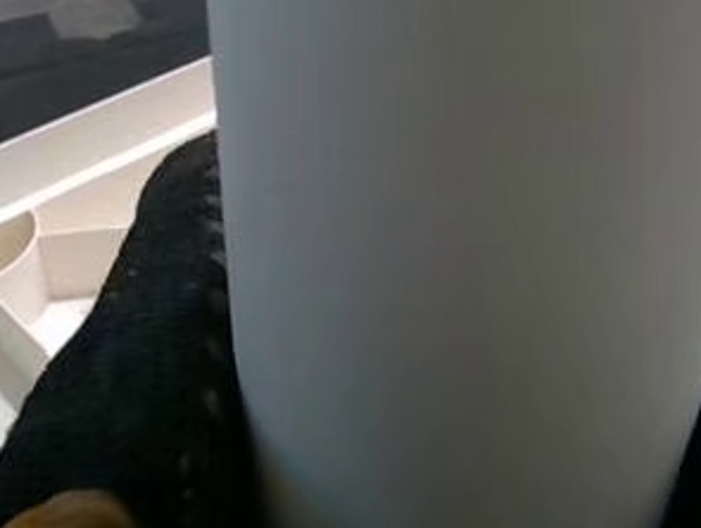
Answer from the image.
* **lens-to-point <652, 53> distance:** 5.4 cm
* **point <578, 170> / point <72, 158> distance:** 43.6 cm
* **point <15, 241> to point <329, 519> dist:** 37.2 cm
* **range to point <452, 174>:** 5.4 cm
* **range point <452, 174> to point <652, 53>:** 1.3 cm
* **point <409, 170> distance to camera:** 5.4 cm
